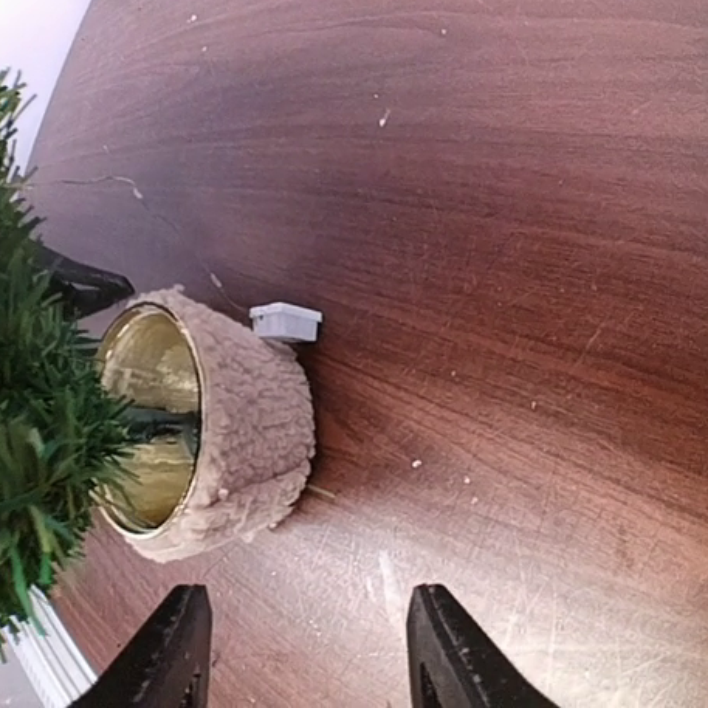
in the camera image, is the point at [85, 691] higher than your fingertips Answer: no
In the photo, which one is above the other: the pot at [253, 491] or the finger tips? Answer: the pot at [253, 491]
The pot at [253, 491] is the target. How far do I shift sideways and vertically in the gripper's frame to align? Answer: left by 20mm, down by 46mm
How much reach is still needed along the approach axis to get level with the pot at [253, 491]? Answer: roughly 90mm
